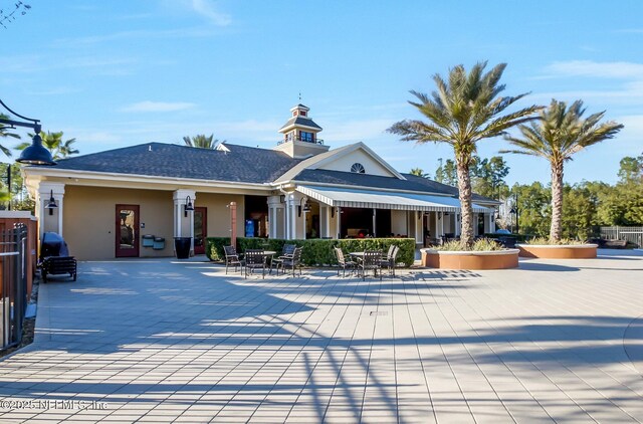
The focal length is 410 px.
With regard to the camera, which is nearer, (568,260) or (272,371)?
(272,371)

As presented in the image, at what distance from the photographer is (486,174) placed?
58000 millimetres

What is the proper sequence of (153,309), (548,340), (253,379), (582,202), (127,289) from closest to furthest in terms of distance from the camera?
(253,379) → (548,340) → (153,309) → (127,289) → (582,202)

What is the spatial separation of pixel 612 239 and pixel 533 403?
34.6 meters

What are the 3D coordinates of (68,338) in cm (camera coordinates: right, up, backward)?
(-394, -197, -643)

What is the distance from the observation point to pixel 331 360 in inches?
212

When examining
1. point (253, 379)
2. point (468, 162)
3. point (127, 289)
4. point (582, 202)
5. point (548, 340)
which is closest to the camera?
point (253, 379)

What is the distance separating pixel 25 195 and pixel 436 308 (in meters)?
57.9

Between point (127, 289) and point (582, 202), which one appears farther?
point (582, 202)

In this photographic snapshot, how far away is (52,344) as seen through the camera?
6.13 meters

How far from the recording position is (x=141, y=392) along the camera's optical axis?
14.3 feet

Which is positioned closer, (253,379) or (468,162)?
(253,379)

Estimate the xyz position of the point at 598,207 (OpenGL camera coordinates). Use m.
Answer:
(27.85, 0.45, -41.47)

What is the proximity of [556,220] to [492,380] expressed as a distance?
21.1 m

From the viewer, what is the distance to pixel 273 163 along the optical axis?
90.6 ft

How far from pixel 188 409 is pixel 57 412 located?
1.21 meters

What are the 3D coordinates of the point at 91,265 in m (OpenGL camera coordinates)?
(-9.48, -2.22, -17.02)

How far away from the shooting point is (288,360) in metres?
5.42

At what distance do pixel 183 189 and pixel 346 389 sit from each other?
1797 centimetres

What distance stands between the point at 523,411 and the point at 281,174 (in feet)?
72.8

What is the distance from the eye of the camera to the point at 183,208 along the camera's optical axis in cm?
2044

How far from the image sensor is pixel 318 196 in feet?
66.1

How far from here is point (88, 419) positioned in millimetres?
3762
